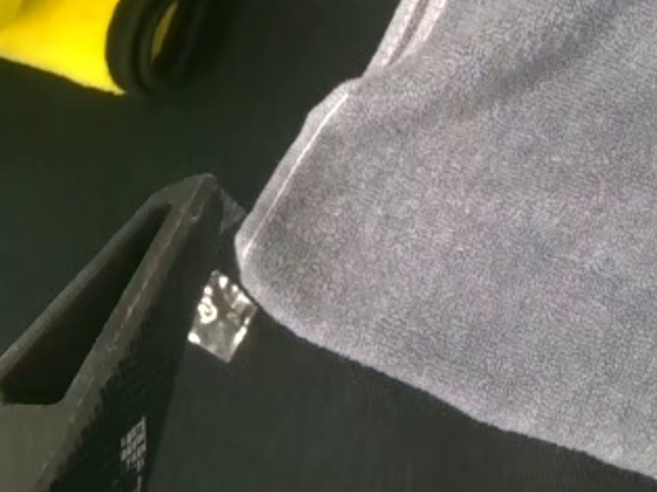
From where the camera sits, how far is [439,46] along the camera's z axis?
21.8cm

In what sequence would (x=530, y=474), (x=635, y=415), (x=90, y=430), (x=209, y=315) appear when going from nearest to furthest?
(x=90, y=430)
(x=635, y=415)
(x=530, y=474)
(x=209, y=315)

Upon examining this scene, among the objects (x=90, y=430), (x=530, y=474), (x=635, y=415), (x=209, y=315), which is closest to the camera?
(x=90, y=430)

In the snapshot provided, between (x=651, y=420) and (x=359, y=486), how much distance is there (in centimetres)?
10.2

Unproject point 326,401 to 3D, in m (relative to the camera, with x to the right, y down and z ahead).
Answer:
(0.000, 0.055, 0.242)

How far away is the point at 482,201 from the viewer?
21.9cm

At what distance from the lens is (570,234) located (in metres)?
0.213

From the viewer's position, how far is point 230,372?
250 millimetres

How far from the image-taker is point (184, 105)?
0.832ft

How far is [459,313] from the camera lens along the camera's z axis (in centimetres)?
22.0

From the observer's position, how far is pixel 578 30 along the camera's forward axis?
0.693 ft

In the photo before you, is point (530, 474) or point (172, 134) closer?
point (530, 474)

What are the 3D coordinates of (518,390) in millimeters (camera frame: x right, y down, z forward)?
(61, 47, 213)

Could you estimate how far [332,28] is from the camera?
24.2 cm

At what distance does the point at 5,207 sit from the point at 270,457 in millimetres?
136

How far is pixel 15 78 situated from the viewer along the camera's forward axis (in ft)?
0.880

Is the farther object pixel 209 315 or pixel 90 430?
pixel 209 315

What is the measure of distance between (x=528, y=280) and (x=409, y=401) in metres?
0.060

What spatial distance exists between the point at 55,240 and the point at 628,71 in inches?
8.37

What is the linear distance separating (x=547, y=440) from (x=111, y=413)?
179 millimetres

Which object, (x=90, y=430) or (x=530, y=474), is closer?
(x=90, y=430)

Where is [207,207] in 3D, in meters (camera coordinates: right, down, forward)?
(-0.020, -0.007, 0.119)

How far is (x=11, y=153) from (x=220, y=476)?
0.143m
